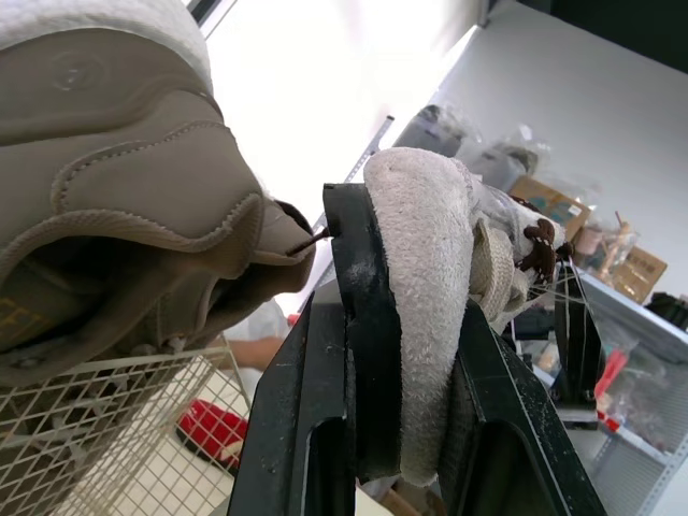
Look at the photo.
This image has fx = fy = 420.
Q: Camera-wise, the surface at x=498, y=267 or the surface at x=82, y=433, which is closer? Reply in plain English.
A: The closer one is the surface at x=498, y=267.
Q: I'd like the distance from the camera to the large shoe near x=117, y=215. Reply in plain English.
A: The camera is 0.095 metres from the large shoe near x=117, y=215.
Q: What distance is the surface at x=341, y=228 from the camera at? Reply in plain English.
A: I'd estimate 0.077 metres.
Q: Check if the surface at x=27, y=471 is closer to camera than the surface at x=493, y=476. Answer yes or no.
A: no
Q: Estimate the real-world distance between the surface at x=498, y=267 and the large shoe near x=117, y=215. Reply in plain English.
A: That's roughly 0.088 metres.
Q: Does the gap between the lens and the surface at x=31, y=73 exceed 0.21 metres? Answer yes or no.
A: no
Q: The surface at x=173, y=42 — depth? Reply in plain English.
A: Its depth is about 0.144 metres.
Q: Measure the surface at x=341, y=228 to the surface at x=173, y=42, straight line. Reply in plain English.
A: About 0.112 metres, straight-line.
